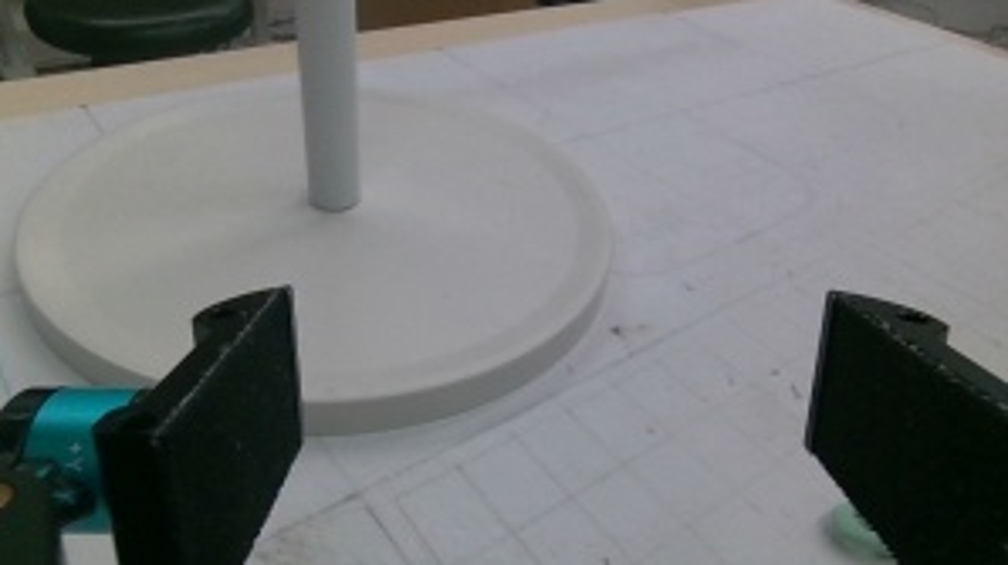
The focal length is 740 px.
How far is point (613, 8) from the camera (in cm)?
55.6
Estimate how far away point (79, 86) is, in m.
0.373
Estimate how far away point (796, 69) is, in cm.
48.7
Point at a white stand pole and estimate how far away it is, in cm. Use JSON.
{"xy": [336, 133], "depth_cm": 25.5}
